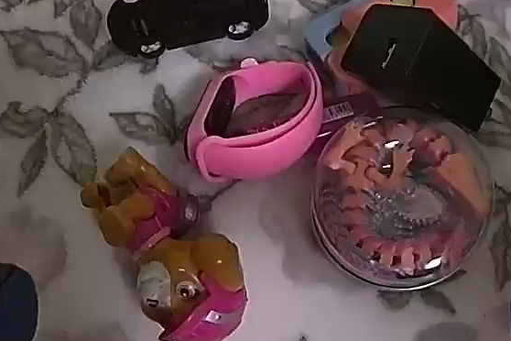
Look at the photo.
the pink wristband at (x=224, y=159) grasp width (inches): 1.9
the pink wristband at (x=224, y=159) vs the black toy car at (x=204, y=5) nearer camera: pink wristband
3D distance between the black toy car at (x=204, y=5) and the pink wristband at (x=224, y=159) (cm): 7.8
